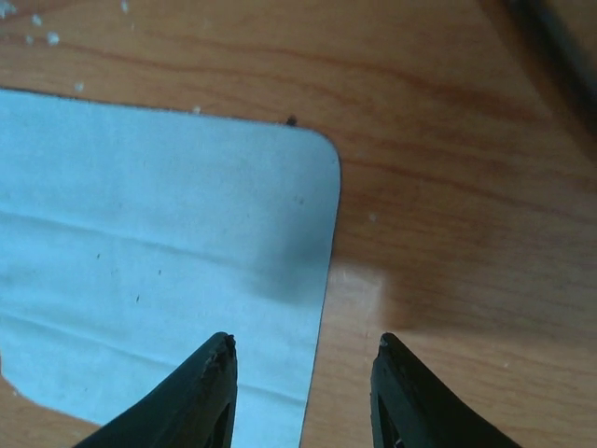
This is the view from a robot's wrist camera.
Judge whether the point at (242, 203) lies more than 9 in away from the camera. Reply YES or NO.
NO
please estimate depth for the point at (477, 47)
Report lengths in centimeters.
roughly 7.2 cm
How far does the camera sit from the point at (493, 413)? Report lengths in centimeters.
roughly 10.5 cm
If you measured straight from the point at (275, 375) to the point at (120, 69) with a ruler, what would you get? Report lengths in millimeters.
roughly 102 mm
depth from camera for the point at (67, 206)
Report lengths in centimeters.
roughly 11.6 cm
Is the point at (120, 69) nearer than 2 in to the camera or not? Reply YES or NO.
NO
